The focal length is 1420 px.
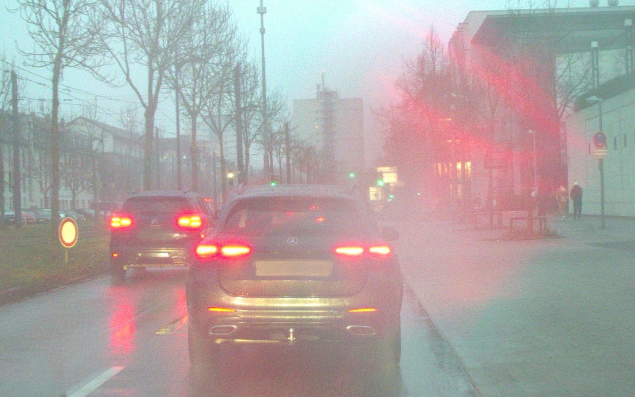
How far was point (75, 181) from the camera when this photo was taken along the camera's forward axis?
28.2 metres

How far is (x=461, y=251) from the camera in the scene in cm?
1137

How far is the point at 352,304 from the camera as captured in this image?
11.4 meters

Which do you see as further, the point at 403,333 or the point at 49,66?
the point at 49,66

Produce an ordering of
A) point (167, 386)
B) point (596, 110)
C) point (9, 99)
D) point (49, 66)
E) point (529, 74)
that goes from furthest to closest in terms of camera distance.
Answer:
point (9, 99), point (596, 110), point (529, 74), point (49, 66), point (167, 386)

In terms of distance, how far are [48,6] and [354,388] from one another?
70.1ft

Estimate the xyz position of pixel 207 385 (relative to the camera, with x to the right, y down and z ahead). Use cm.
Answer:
(-88, 148, 1131)

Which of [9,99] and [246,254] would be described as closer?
[246,254]

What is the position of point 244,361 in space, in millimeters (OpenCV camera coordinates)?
(-586, 1302, 11379)

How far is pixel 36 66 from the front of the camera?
31185 mm

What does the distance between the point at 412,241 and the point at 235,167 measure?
154 cm

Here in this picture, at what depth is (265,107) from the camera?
1147 centimetres

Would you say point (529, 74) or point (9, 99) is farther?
point (9, 99)

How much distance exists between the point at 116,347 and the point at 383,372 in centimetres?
215

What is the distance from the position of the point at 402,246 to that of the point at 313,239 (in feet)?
2.38

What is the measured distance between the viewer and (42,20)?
31.7 m

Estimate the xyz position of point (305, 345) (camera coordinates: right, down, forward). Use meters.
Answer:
(-0.09, 1.17, 11.37)

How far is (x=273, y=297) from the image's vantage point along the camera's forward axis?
11.4 m

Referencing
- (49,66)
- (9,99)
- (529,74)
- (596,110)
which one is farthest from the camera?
(9,99)

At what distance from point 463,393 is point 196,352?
2.15 m

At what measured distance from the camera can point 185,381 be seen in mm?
11345

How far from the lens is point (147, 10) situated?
4321 cm

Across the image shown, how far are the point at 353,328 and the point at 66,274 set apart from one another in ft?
50.7
